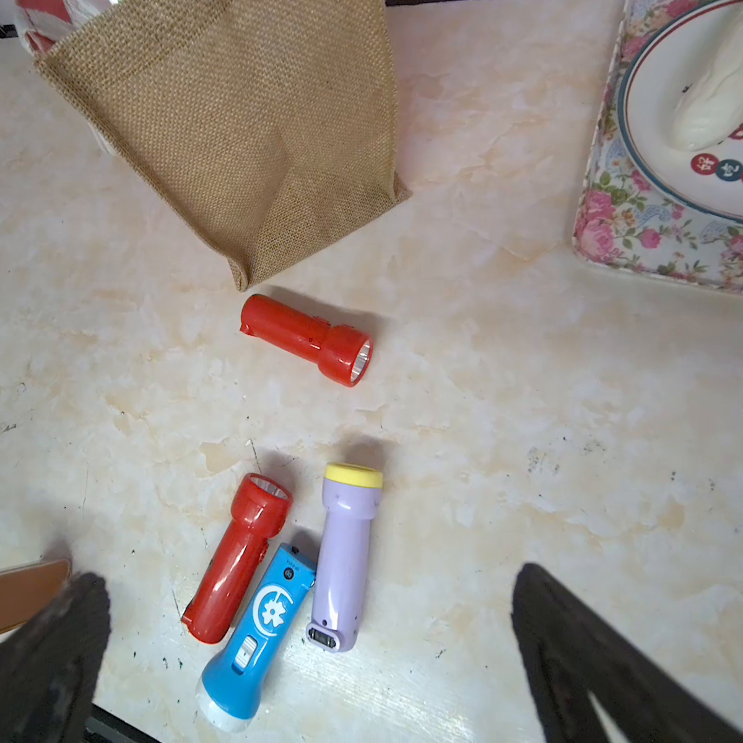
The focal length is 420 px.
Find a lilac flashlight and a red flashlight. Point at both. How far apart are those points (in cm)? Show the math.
Lilac flashlight: at (351, 491), depth ≈ 30.9 cm
Red flashlight: at (260, 504), depth ≈ 32.6 cm
Offset across the image ≈ 7.1 cm
Depth offset = 32.6 - 30.9 = 1.7 cm
Straight-line distance = √(offset across the image² + depth offset²) = √(7.1² + 1.7²) = 7.3 cm
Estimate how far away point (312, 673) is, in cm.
32.7
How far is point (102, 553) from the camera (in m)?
0.398
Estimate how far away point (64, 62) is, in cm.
21.0
